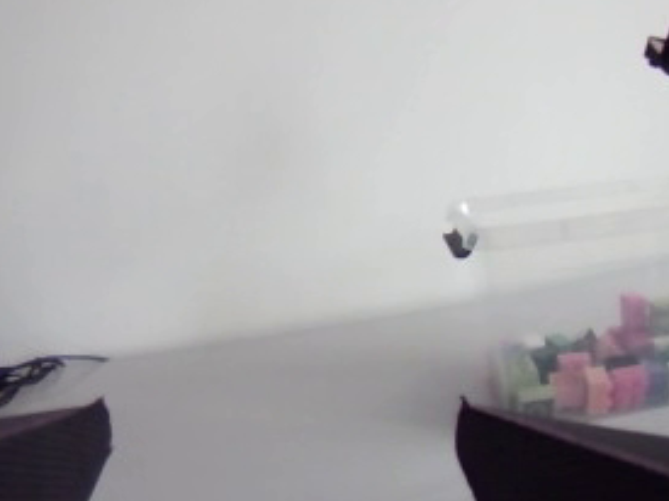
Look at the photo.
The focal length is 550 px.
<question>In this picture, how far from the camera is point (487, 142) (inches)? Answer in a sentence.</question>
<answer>Point (487, 142) lies at roughly 31.1 inches from the camera.</answer>
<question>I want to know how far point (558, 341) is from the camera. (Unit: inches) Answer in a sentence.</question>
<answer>The distance between the lens and point (558, 341) is 15.9 inches.</answer>
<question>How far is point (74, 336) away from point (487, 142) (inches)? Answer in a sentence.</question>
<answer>Measured point to point, point (74, 336) and point (487, 142) are 27.7 inches apart.</answer>
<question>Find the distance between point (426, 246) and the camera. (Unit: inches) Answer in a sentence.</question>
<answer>The z-distance from the camera to point (426, 246) is 31.9 inches.</answer>
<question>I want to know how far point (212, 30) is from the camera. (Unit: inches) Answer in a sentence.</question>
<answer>Point (212, 30) appears at a camera distance of 28.8 inches.</answer>
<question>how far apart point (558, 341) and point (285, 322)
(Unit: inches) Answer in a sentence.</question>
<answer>The direct distance between point (558, 341) and point (285, 322) works out to 19.0 inches.</answer>
